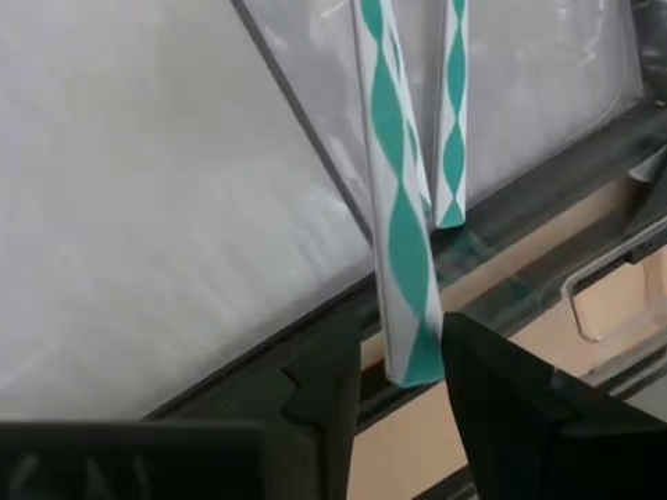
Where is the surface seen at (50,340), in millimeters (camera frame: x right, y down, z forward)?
(-121, 39, 198)

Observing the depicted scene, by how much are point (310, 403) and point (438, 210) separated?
14.6cm

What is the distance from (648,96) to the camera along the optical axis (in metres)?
0.200

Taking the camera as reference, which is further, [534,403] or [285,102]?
[285,102]

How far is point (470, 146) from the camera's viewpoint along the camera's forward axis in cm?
18.6

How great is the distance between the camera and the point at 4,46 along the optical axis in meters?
0.149

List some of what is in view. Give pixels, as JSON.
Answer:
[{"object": "striped-handled spoon", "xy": [393, 238]}]

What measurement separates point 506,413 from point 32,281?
0.617ft

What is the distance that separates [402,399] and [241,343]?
0.092 metres

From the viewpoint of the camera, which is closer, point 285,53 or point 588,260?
point 285,53

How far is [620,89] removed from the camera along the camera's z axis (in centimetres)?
19.7

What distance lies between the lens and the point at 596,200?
0.212 m

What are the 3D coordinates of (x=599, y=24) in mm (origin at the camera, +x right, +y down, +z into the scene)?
(112, -95, 181)

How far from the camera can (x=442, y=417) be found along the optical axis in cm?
26.8

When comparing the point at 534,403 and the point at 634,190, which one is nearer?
the point at 534,403

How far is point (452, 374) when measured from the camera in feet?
0.313

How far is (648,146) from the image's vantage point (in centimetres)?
20.6

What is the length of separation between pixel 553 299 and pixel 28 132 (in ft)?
0.797
